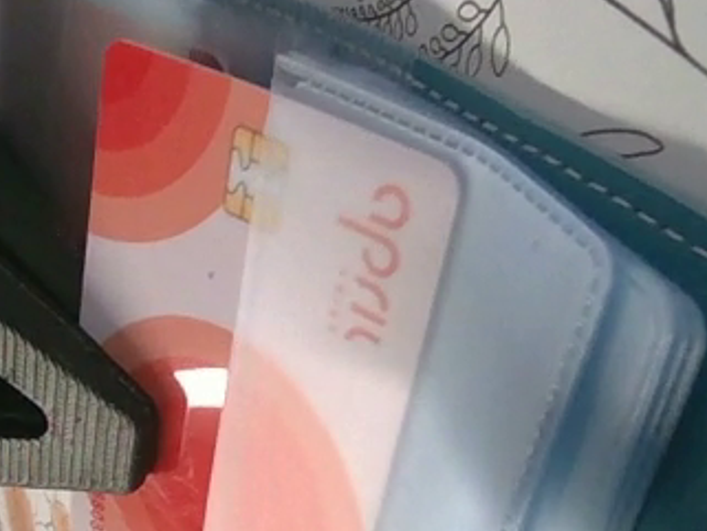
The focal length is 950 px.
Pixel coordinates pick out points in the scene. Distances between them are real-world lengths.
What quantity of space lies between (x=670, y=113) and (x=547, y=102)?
1.4cm

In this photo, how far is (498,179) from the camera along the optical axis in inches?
3.52

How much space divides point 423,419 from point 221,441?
3.7 cm

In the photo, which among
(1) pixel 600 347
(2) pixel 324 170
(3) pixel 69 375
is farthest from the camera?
(3) pixel 69 375

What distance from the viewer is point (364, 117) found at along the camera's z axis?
0.101 metres

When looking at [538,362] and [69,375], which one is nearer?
[538,362]

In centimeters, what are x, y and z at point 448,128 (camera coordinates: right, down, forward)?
(0.9, -1.3, 9.5)

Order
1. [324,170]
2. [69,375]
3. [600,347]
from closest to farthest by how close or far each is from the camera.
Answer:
[600,347], [324,170], [69,375]

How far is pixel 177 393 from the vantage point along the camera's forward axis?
12.9 centimetres

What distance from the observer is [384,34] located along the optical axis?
115mm

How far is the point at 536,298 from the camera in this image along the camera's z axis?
0.284 ft

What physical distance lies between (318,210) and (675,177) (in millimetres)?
37

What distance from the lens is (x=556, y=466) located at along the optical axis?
8.6 cm

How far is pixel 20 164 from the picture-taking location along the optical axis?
0.155 m

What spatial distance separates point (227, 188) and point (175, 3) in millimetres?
28

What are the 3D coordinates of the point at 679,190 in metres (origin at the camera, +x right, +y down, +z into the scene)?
(0.027, -0.006, 0.084)

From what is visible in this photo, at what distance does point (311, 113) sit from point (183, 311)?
35mm

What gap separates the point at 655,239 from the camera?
8.3 cm

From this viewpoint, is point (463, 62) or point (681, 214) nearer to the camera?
point (681, 214)

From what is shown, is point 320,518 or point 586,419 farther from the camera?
point 320,518

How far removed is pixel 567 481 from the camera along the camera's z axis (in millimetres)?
86

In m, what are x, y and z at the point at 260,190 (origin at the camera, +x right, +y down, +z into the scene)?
(-0.011, -0.009, 0.111)
